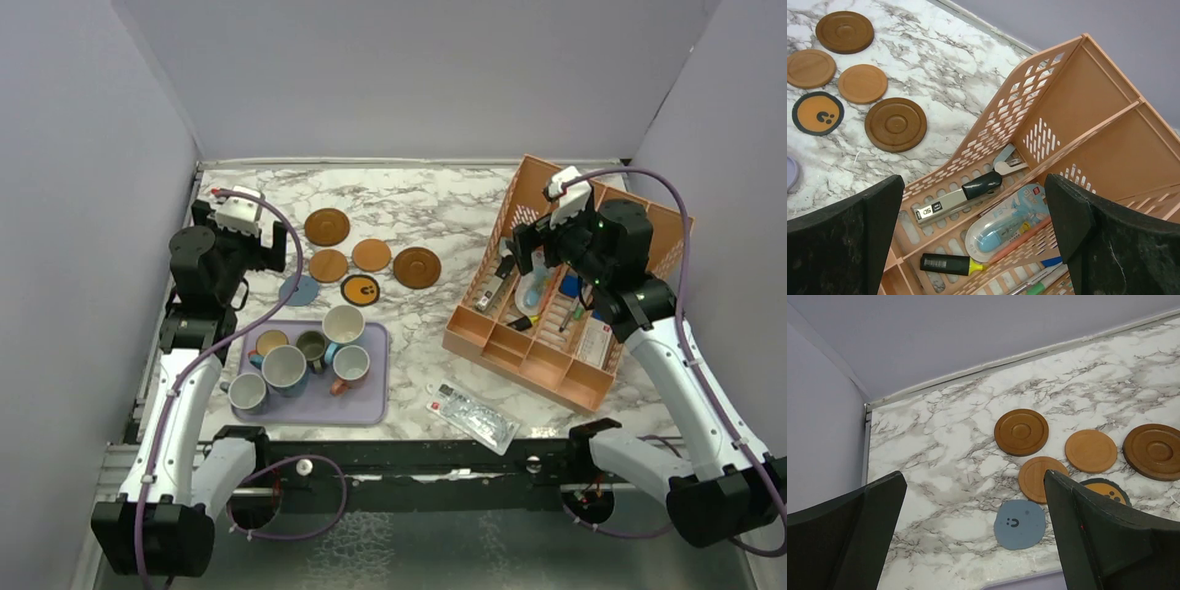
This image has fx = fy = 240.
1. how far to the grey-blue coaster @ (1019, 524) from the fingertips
28.4 centimeters.
